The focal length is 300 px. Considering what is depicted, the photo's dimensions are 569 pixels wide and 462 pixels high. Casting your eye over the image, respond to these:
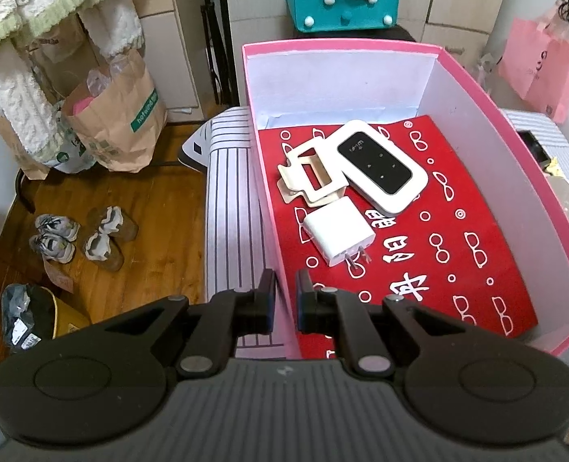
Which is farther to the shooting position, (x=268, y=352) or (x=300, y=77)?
(x=300, y=77)

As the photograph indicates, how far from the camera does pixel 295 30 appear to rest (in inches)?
28.49

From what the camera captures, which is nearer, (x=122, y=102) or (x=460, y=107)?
(x=460, y=107)

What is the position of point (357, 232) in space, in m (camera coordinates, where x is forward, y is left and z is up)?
(0.227, -0.056, -0.001)

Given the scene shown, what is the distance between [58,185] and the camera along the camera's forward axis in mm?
1128

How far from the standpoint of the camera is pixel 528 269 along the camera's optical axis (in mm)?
189

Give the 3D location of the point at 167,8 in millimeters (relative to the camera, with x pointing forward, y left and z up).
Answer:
(771, 407, 755)

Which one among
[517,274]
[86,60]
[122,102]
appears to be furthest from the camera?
[86,60]

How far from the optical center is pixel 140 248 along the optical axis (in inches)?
39.28

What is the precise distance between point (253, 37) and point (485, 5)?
91.8 cm

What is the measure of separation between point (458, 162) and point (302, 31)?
64.4 centimetres

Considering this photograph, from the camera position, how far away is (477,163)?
0.780ft

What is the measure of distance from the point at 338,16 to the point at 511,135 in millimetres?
677

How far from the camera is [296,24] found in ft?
2.150

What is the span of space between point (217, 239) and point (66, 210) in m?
1.204

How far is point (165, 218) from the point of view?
105.2 centimetres

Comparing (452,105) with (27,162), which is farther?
(27,162)

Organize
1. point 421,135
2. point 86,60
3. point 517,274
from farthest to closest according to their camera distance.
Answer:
point 86,60 > point 421,135 > point 517,274

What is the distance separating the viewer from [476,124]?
22.6 cm

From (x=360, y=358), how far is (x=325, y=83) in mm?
271

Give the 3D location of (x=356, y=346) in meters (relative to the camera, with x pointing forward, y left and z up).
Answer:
(0.067, -0.017, -0.028)

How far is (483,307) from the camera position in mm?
198

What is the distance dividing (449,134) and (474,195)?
73mm
